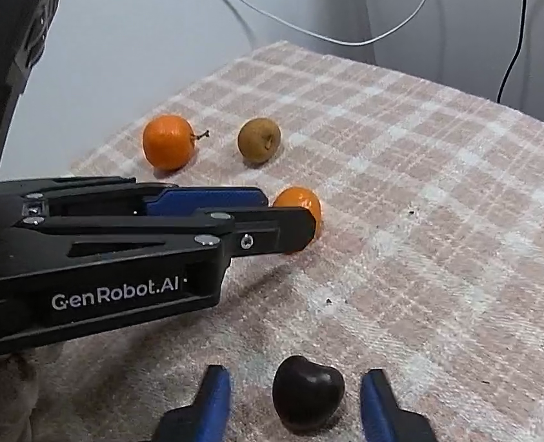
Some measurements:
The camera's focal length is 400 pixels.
<question>What's the distance to the point at (201,7) from the camera position? I need it in millimetres.</question>
<answer>337 mm.</answer>
<question>From this vantage point, how far off is the point at (233,153)? I need it in millimetres.</question>
<answer>254 mm.</answer>
<question>Tell me the distance between the camera and the point at (219,210). I need it in millimetres.</question>
<answer>139 mm.</answer>
<question>Which is nearer to the camera, would you say: the point at (522,271) or the point at (3,0)?</question>
<answer>The point at (3,0).</answer>
<question>What's the depth of the point at (223,359) in this frame? I need it in millimetres.</question>
<answer>147 mm.</answer>
